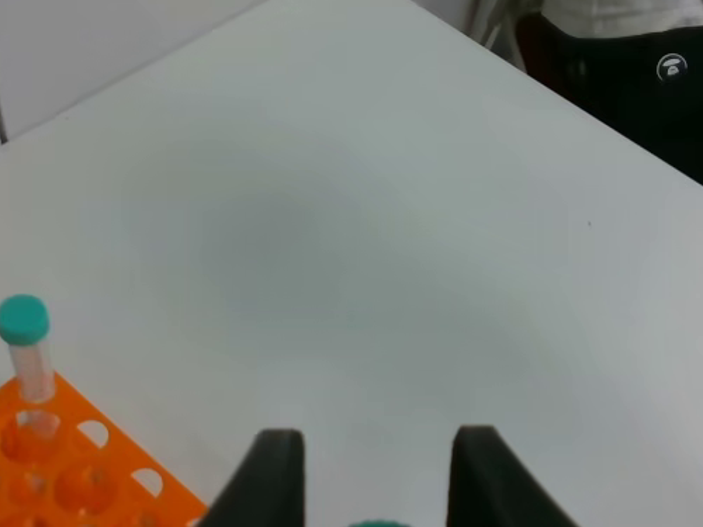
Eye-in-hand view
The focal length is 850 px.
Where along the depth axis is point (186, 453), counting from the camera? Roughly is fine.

0.41 m from the camera.

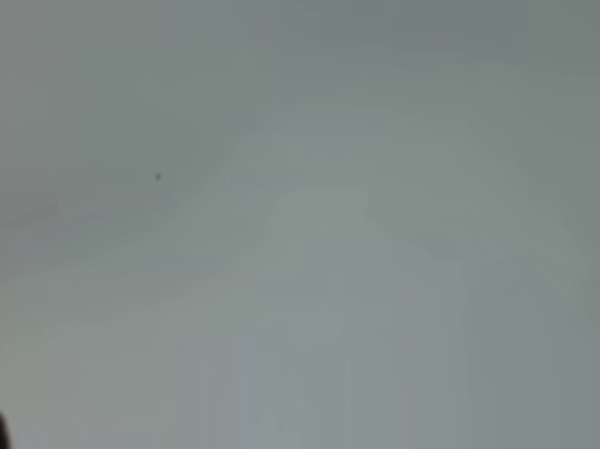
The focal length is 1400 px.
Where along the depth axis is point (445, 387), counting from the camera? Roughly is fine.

0.35 m from the camera.

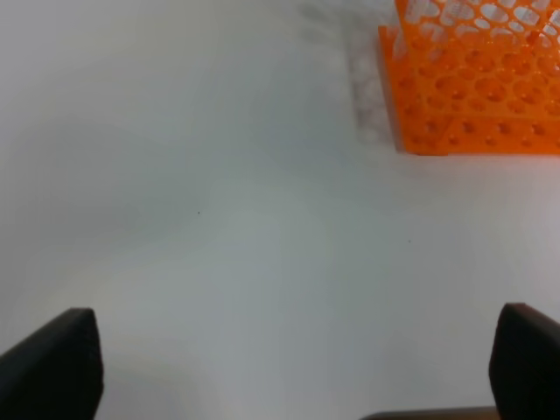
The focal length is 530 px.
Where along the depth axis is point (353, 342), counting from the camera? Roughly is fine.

0.34 m from the camera.

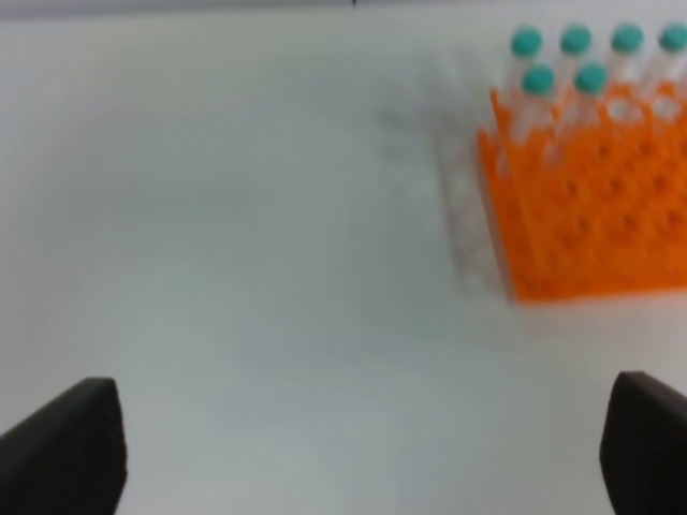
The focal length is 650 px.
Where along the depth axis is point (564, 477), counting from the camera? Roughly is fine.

0.39 m from the camera.

